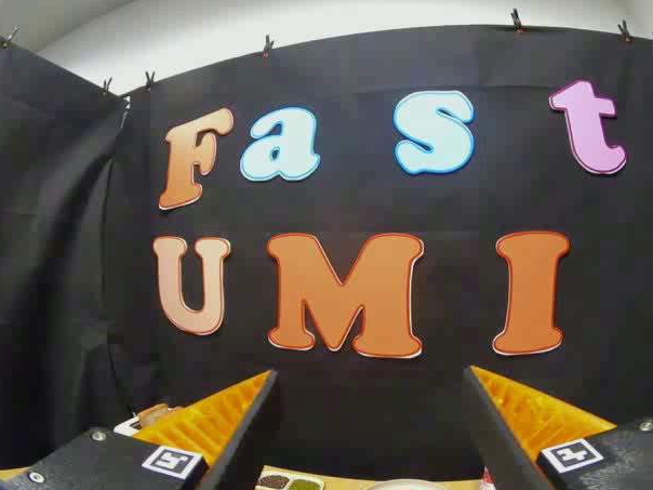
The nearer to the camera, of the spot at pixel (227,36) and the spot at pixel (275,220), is the spot at pixel (275,220).
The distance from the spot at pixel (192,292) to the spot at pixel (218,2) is 143 cm.
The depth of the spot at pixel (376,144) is 78 cm.
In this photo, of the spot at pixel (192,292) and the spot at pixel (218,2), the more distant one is the spot at pixel (218,2).
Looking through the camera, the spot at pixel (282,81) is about 91 cm away.
